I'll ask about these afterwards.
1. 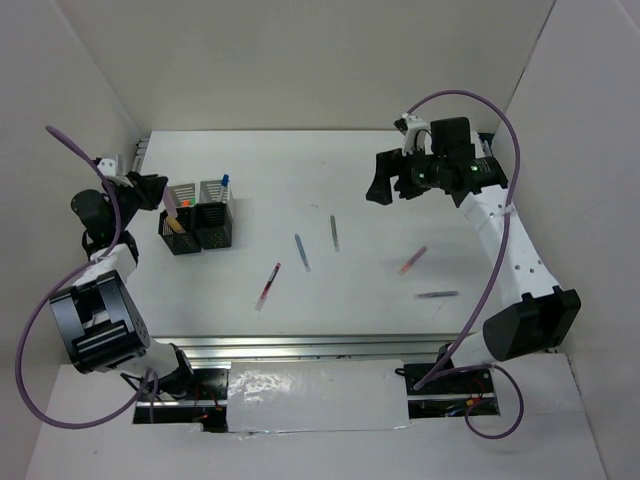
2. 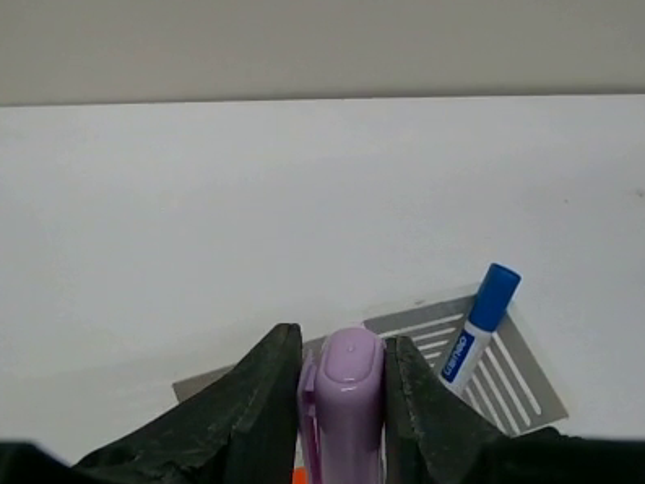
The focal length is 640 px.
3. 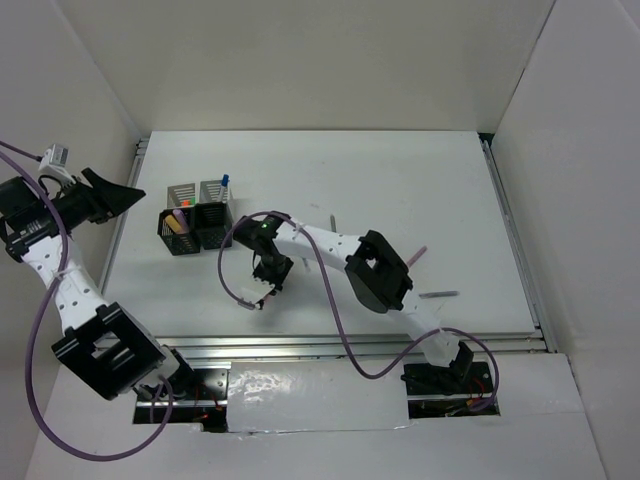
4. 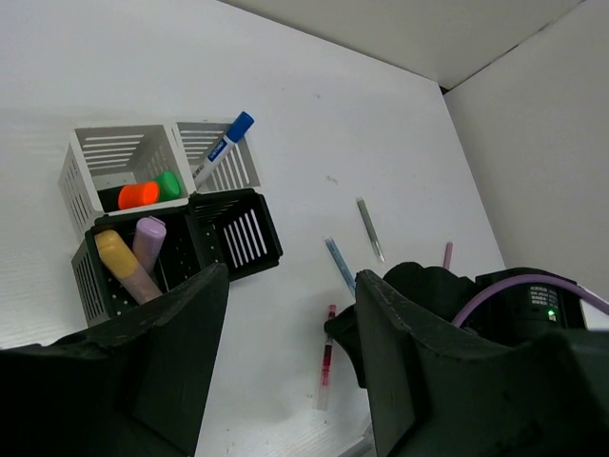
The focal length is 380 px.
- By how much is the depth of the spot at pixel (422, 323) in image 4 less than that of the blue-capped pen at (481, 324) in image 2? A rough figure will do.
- 219 millimetres
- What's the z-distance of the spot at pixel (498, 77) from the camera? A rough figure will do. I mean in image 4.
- 990 millimetres
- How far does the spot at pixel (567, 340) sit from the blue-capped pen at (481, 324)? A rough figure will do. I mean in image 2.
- 166 millimetres
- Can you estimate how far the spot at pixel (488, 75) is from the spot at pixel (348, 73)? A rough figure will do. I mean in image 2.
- 141 millimetres
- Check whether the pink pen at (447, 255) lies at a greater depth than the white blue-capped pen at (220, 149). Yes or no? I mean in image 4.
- Yes
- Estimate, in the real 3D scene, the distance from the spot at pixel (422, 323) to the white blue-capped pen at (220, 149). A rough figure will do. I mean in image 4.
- 350 millimetres
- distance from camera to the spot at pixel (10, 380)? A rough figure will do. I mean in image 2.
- 364 millimetres
